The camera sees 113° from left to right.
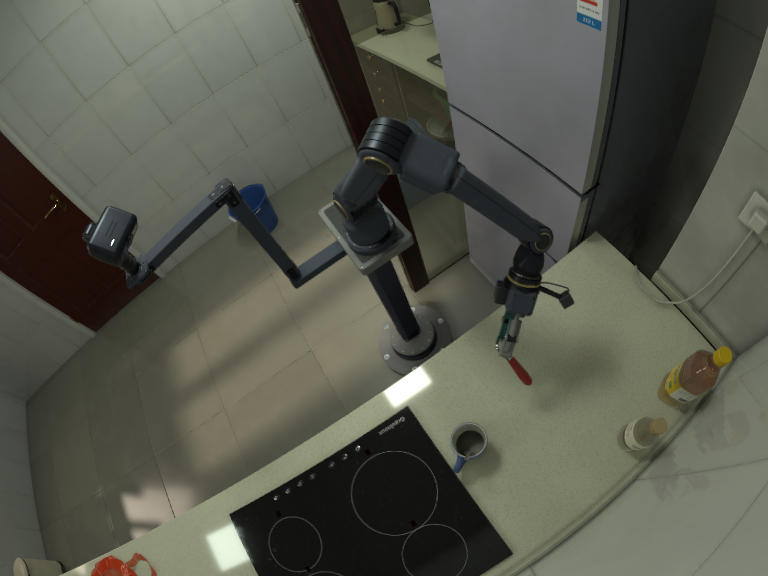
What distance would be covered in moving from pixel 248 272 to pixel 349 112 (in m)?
1.575

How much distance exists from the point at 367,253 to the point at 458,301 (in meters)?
1.079

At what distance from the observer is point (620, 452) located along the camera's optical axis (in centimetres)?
74.0

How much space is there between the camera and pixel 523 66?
746 mm

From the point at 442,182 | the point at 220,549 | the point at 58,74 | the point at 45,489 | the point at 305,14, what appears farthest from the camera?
the point at 45,489

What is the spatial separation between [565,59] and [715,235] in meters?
0.503

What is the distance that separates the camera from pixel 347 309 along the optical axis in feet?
6.756

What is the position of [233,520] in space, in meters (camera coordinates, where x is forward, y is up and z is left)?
(0.872, -0.633, 0.410)

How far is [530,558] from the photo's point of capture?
659 millimetres

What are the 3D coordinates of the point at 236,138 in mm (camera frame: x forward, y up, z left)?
(2210, 944, 931)

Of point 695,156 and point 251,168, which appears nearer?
point 695,156

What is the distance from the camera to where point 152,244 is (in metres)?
2.367

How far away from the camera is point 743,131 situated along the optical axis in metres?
0.440

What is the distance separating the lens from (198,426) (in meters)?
1.929

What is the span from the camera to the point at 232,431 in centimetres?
186.7

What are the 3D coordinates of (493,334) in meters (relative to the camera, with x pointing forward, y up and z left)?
(0.970, -0.120, -0.282)

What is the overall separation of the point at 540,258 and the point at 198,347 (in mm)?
2142

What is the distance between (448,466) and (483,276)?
1270mm

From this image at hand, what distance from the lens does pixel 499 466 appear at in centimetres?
80.9

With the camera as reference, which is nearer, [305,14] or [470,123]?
[305,14]

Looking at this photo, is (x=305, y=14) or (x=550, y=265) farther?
(x=550, y=265)

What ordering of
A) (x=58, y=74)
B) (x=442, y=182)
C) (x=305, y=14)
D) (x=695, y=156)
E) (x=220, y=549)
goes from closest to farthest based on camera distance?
1. (x=442, y=182)
2. (x=305, y=14)
3. (x=220, y=549)
4. (x=695, y=156)
5. (x=58, y=74)

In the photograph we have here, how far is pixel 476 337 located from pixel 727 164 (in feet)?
2.384
